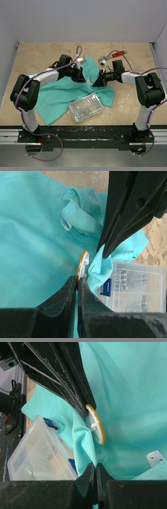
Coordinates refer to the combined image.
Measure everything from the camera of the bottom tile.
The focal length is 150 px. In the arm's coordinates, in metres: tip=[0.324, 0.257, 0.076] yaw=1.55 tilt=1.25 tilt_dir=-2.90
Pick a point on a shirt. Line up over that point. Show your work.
Shirt: pixel (163, 394)
Where the gripper would land: (116, 469)
Gap right in the picture ≈ 0.064 m
Gap up in the picture ≈ 0.087 m
Picture right, in the arm's axes = (cos(yaw), sin(yaw)) = (cos(1.55), sin(1.55)) = (0.021, 1.000)
Picture up, in the arm's axes = (-sin(yaw), cos(yaw)) = (-1.000, 0.021)
Move = gap right · picture right + gap up · picture up = 0.064 · (0.021, 1.000) + 0.087 · (-1.000, 0.021) = (-0.086, 0.066) m
Goal = tip + move = (0.324, 0.257) + (-0.086, 0.066) = (0.238, 0.323) m
Distance to move = √((-0.086)² + 0.066²) = 0.108 m
Lined up before moving (within 0.02 m)? 0.108 ≥ 0.02, so no
